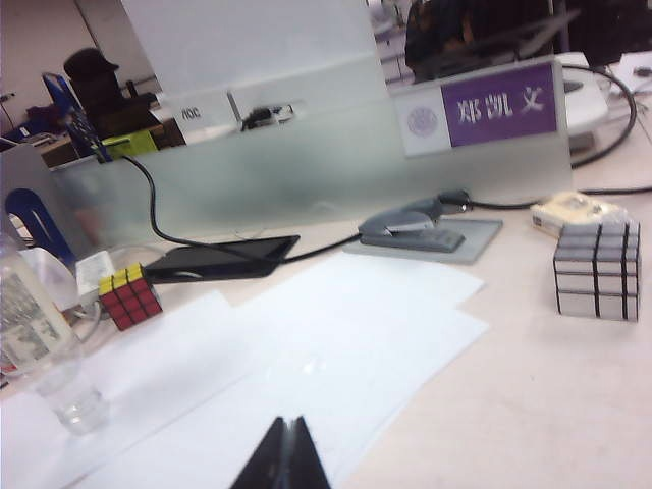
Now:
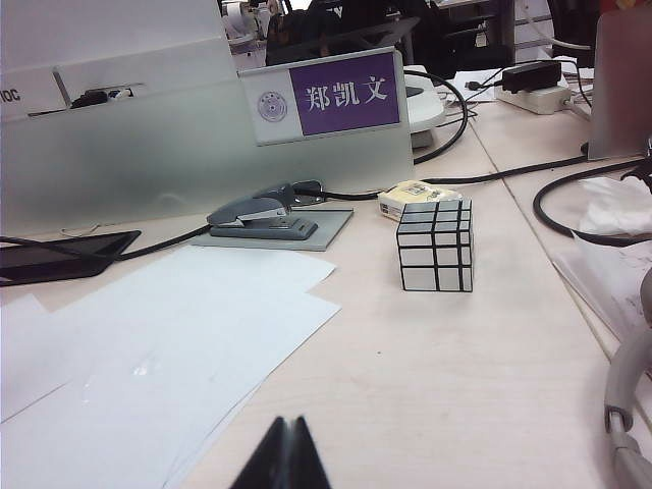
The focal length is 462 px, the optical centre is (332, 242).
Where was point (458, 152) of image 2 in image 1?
[625, 153]
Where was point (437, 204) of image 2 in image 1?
[600, 227]
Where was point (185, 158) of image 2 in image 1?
[339, 170]
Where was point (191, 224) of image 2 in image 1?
[343, 231]
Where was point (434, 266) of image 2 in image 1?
[595, 293]
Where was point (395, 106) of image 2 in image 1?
[553, 115]
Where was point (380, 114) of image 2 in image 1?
[535, 124]
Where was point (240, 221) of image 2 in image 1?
[389, 231]
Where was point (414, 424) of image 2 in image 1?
[569, 456]
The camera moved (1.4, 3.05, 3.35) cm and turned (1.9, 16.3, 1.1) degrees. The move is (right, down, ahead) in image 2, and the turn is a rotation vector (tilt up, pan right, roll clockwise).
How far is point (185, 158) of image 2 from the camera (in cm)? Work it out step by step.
In image 1: (339, 170)
Lens distortion: small
Without the rotation = (339, 170) rotated by (-1.9, -16.3, -1.1) degrees = (203, 184)
Shift in y = 184 − 158 = 26 px
Pixels from centre = 184 − 242 = -58 px
Depth = (focal length × move down − pixels from centre × move ahead) ÷ shift = (462 × 3.05 − (-58) × 3.35) ÷ 26 = (1409.1 − (-194.3)) ÷ 26 = 1603.4 ÷ 26 = 61.7 cm
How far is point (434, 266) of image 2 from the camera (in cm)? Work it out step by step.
In image 1: (595, 293)
Lens distortion: small
Without the rotation = (595, 293) rotated by (-1.9, -16.3, -1.1) degrees = (443, 299)
Shift in y = 299 − 266 = 33 px
Pixels from centre = 299 − 242 = 57 px
Depth = (focal length × move down − pixels from centre × move ahead) ÷ shift = (462 × 3.05 − 57 × 3.35) ÷ 33 = (1409.1 − 190.95) ÷ 33 = 1218.15 ÷ 33 = 36.9 cm
